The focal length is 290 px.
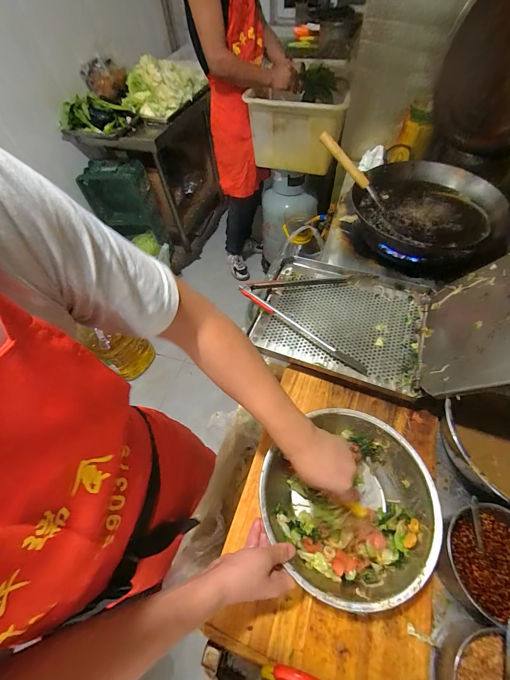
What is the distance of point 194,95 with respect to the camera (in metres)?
1.351

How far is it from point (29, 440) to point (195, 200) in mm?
2146

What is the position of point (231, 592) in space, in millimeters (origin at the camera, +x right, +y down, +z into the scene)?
(-29, 312, 353)

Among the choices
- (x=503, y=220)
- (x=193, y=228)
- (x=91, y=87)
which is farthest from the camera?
(x=193, y=228)

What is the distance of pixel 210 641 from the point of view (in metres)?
0.435

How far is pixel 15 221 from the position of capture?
17.1 centimetres

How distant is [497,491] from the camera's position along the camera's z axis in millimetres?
447

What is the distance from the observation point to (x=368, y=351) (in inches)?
25.54

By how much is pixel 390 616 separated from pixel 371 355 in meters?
0.442

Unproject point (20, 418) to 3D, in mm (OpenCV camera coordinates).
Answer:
(-148, 49, 180)

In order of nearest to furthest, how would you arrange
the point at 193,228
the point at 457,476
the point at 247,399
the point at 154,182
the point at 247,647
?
the point at 247,399, the point at 247,647, the point at 457,476, the point at 154,182, the point at 193,228

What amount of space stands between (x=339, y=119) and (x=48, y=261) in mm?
1203

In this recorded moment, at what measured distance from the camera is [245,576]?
362 millimetres

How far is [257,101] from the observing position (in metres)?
1.030

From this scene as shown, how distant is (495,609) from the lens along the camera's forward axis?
0.418 meters

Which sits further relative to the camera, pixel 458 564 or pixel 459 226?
pixel 459 226

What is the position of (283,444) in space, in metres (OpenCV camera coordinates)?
(0.038, 0.142, 0.390)

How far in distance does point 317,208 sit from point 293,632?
1.538 metres

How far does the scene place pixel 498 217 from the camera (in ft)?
2.649

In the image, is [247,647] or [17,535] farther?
[247,647]

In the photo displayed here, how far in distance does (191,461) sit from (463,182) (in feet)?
3.529

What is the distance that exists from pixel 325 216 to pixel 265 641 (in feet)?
3.866

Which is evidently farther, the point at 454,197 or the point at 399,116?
the point at 399,116
